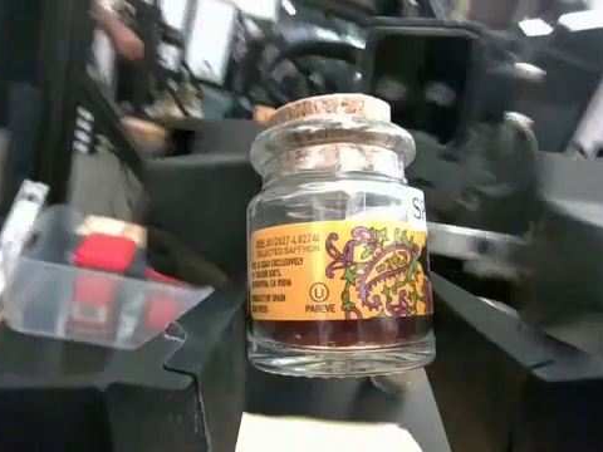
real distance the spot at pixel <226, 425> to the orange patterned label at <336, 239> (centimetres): 4.1
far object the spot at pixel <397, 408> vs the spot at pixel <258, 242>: spot at pixel <397, 408>
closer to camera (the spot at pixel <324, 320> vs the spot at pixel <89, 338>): spot at pixel <324, 320>
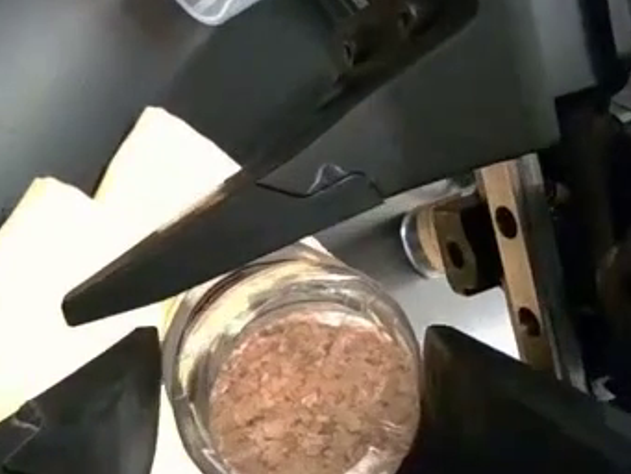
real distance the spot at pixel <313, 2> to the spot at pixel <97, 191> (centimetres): 27.6
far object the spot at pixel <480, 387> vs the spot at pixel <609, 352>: spot at pixel <609, 352>
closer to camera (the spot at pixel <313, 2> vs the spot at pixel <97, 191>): spot at pixel <97, 191>
